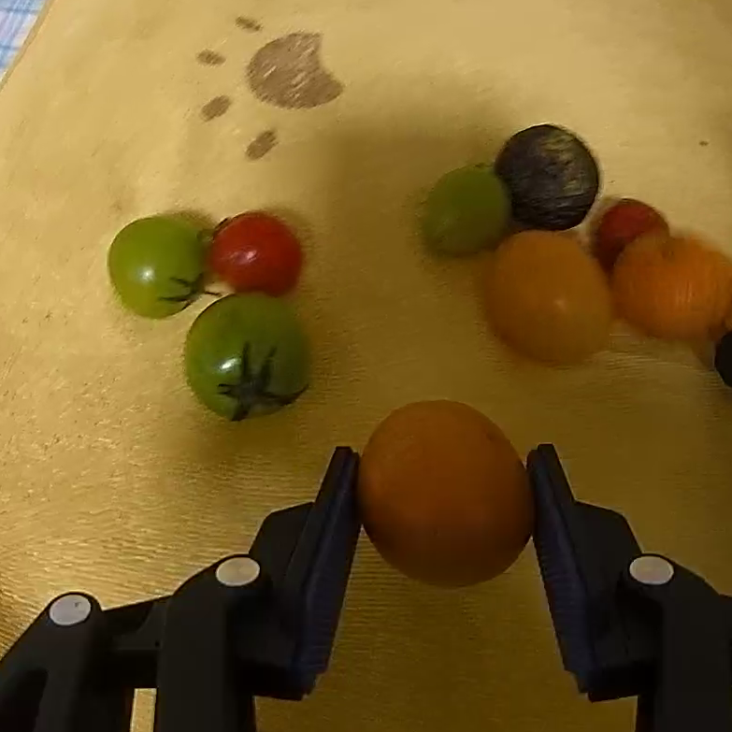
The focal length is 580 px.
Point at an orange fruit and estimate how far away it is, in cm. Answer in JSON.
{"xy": [442, 484], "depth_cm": 10.1}
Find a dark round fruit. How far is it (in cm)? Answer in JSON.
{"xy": [546, 168], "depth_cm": 19.4}
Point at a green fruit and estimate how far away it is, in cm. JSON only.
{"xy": [245, 345], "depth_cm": 13.3}
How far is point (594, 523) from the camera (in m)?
0.089
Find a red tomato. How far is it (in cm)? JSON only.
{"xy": [255, 252], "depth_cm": 15.4}
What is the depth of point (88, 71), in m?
0.183
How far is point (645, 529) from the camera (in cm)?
15.7
